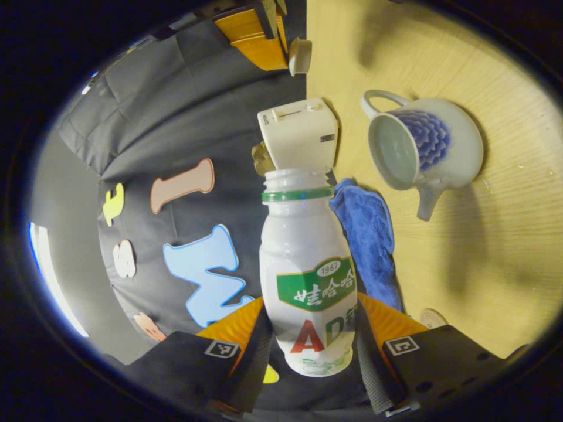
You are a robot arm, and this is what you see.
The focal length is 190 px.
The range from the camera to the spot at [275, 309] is 4 in.
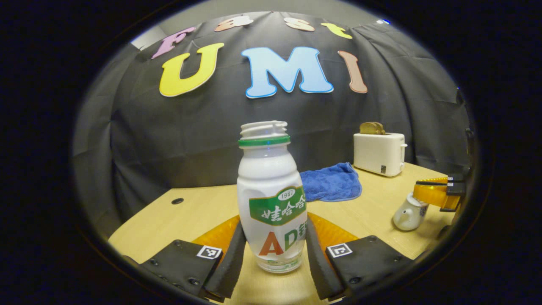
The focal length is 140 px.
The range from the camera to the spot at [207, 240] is 3 in.
